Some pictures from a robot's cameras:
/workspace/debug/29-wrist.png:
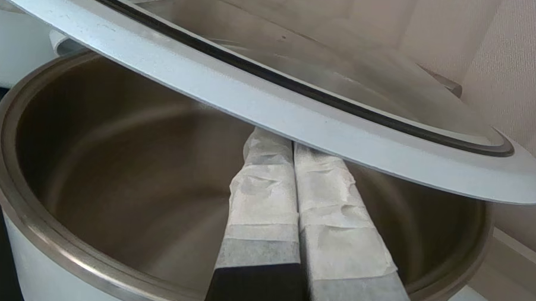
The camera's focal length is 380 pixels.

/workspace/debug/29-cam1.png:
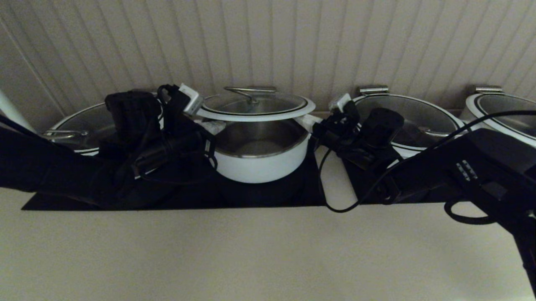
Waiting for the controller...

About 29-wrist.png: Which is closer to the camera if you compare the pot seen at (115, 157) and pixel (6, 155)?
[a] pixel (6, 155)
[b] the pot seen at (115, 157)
a
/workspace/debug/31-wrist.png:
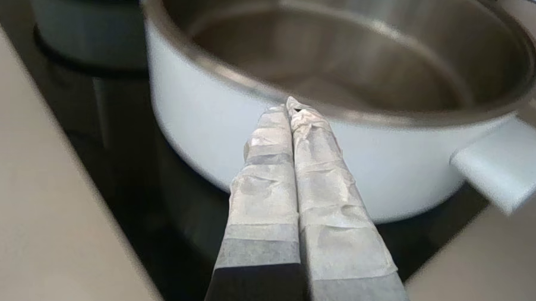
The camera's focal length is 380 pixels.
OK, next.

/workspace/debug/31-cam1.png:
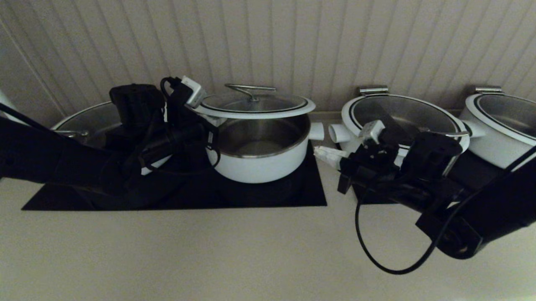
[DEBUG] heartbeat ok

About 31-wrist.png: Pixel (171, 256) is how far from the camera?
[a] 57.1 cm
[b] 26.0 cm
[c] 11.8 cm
b
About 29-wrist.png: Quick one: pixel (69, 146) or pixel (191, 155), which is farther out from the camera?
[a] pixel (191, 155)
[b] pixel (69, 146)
a
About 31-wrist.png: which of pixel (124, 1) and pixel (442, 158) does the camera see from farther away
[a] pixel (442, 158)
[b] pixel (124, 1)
b
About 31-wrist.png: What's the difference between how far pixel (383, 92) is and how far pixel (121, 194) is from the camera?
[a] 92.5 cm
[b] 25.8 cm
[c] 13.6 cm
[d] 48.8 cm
c
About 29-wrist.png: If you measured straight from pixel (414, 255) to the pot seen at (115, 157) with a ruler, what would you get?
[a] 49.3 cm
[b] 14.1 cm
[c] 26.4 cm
c
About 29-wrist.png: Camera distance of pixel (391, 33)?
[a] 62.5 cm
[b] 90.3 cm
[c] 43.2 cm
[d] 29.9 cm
c
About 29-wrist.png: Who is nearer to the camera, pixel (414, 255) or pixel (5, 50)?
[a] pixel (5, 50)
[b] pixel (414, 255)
b
